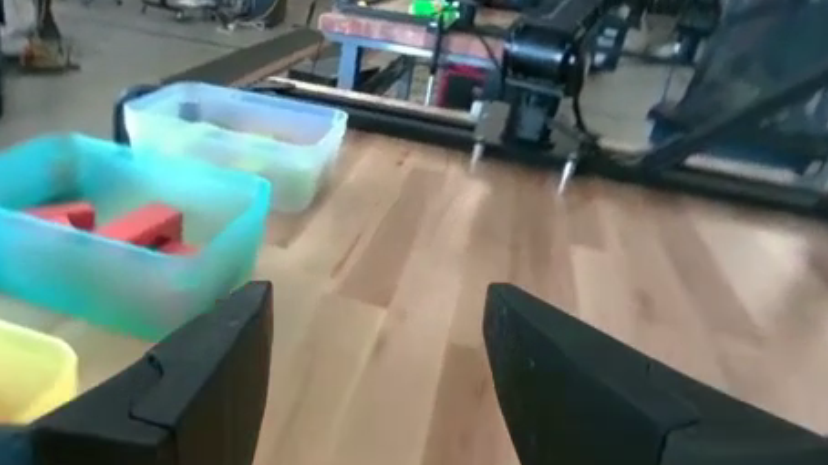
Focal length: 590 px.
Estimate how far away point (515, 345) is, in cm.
9.3
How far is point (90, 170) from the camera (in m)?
0.453
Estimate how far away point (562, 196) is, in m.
0.636
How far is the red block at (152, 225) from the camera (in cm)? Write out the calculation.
Physical span ≈ 5.3 cm
Edges: (103, 225), (181, 225)
Apparent span = 181 - 103 = 78 px
Distance from the camera = focal length * physical span / apparent span = 590 * 5.3 / 78 = 40.1 cm
